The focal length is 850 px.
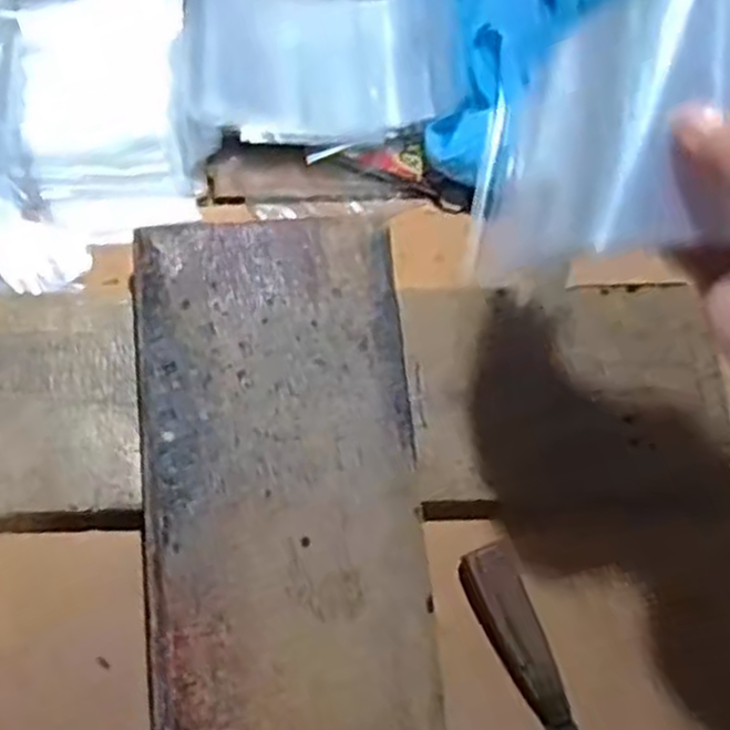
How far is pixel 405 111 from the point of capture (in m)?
0.683

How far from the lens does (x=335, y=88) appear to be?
68.7 centimetres

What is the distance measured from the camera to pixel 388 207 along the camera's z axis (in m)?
0.707

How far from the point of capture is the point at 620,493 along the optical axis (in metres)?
0.649

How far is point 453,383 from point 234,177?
0.240 meters

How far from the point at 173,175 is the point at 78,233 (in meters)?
0.091

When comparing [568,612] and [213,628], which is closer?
[213,628]

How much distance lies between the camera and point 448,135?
27.09 inches

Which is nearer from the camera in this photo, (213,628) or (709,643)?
(213,628)

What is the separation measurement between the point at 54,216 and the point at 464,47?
343 mm

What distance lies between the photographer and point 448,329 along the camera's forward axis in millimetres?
659

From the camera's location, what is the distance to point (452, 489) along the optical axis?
601 mm

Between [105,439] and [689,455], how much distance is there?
1.320 feet

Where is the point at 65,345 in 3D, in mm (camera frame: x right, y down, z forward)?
(-215, -14, 578)

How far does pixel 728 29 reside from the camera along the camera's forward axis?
1.337 feet

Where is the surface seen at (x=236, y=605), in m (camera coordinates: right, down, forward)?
(-0.083, 0.153, 0.520)

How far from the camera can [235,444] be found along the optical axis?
1.808ft

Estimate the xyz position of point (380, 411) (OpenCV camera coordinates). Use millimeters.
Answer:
(5, 33, 580)

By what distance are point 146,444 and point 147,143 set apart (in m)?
0.264

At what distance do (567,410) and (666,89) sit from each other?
288 millimetres
